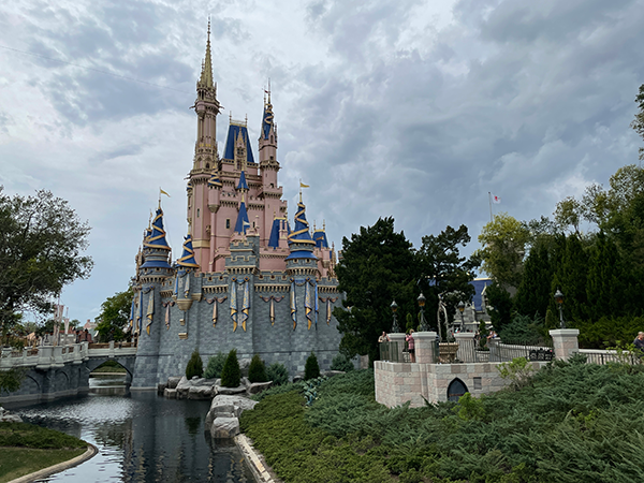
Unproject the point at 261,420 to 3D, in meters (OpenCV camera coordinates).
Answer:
(-2.97, 8.75, 22.77)

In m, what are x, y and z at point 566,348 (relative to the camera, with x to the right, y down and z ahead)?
(8.01, 3.50, 15.26)

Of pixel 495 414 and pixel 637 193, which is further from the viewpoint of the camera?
pixel 637 193

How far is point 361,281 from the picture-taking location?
26.5 meters

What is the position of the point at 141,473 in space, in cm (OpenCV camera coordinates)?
(-654, 840, 1681)

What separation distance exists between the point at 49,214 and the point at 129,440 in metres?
13.2

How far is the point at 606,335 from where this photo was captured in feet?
62.0

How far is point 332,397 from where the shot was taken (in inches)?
822

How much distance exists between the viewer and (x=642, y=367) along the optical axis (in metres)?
11.7

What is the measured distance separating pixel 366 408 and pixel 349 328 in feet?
30.5

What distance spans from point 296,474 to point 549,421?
711 centimetres

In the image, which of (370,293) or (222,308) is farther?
(222,308)

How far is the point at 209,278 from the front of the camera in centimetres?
4438

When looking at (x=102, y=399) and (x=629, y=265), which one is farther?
(x=102, y=399)

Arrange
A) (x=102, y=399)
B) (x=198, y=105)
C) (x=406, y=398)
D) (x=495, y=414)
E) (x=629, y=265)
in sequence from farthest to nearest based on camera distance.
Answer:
1. (x=198, y=105)
2. (x=102, y=399)
3. (x=629, y=265)
4. (x=406, y=398)
5. (x=495, y=414)

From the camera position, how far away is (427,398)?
16469mm

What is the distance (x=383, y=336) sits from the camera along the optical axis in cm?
2194

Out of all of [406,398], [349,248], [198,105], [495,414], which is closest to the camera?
[495,414]

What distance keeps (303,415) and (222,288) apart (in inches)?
994

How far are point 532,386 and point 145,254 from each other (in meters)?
42.3

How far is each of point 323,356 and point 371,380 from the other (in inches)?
841

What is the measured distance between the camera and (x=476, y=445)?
1085 centimetres

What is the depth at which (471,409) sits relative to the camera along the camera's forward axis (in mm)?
13070
